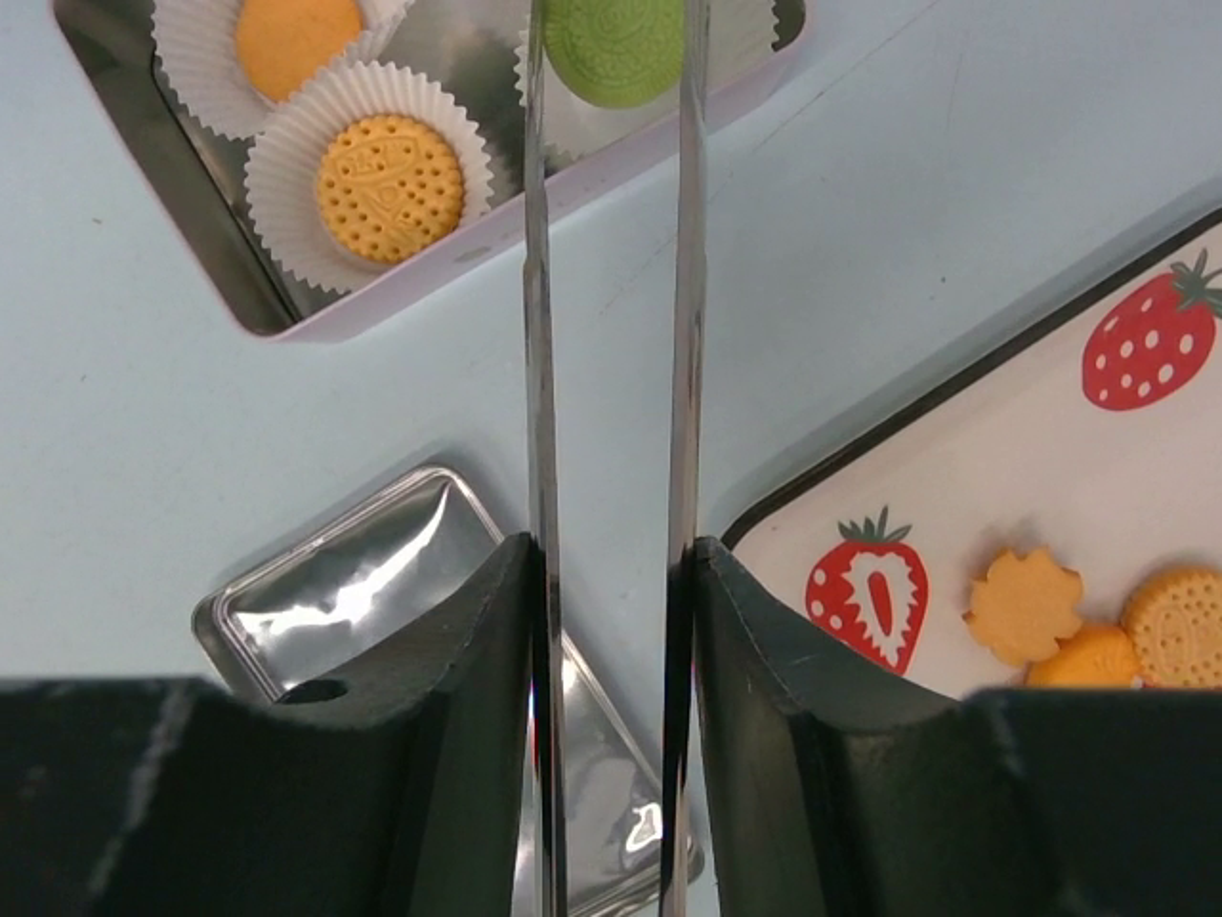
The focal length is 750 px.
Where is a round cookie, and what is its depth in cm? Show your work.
Position in the image: (388, 190)
Edges: (324, 223), (451, 149)
Size in the image = √((451 − 324)² + (223 − 149)²) = 147 px
Actual size ≈ 4.9 cm
Depth = focal length × actual size / size in the image = 750 × 4.9 / 147 = 25.0 cm
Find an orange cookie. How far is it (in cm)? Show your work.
Position in the image: (1024, 600)
Edges: (987, 647), (1060, 568)
Size in the image = √((1060 − 987)² + (647 − 568)²) = 108 px
Actual size ≈ 3.8 cm
Depth = focal length × actual size / size in the image = 750 × 3.8 / 108 = 26.4 cm
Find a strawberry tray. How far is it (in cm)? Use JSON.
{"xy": [1072, 444], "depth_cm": 27.1}
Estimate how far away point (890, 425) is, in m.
0.26
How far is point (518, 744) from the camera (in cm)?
10.9
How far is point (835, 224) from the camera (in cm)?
26.1
